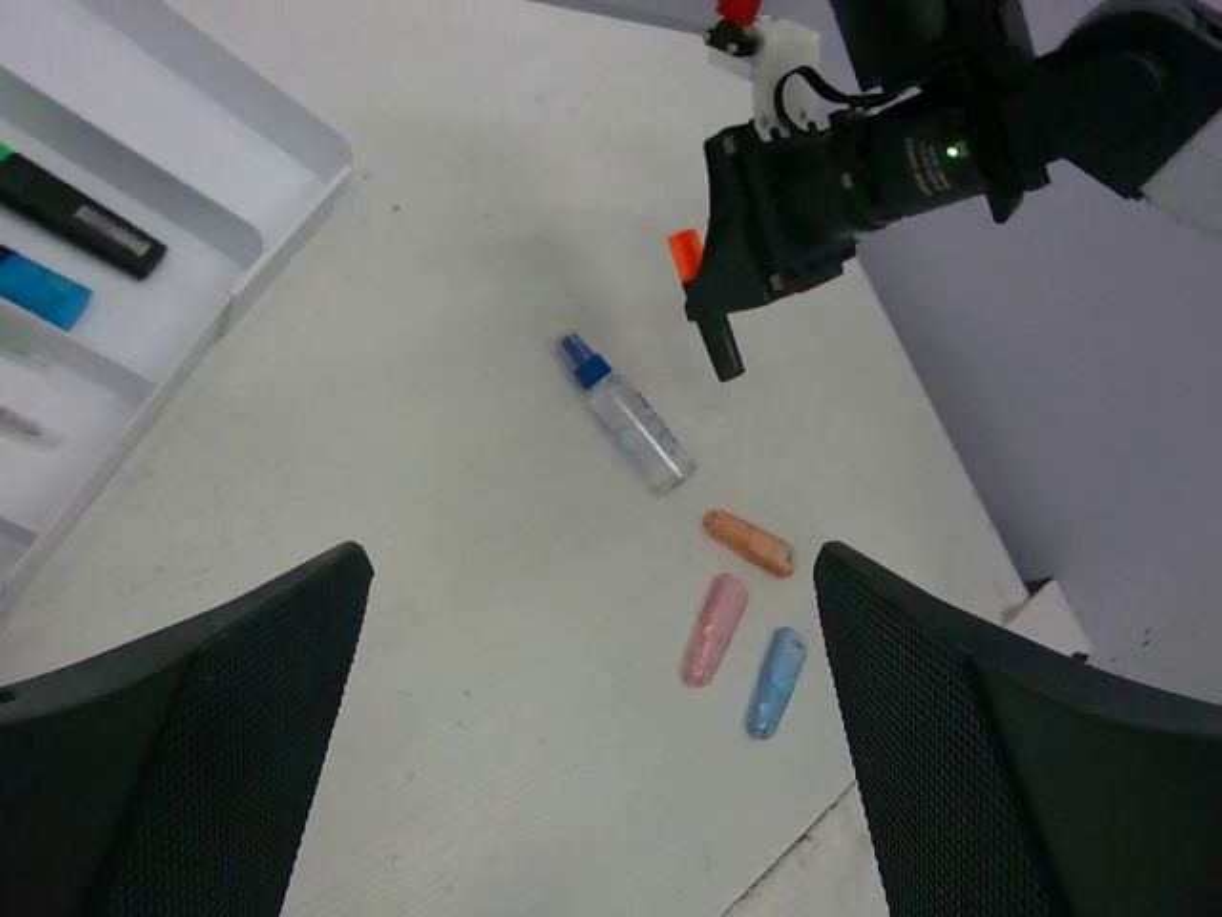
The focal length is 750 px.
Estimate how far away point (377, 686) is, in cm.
37.9
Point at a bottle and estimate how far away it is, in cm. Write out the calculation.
Position in the image: (627, 415)
Endpoints: (562, 337), (680, 485)
Size in pixels = sqrt((680 - 562)^2 + (485 - 337)^2) = 189 px
True size ≈ 13.1 cm
Depth = focal length * true size / size in pixels = 750 * 13.1 / 189 = 52.0 cm
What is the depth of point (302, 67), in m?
0.489
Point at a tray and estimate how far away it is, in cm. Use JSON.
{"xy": [287, 163], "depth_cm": 45.0}
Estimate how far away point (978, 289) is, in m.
0.789
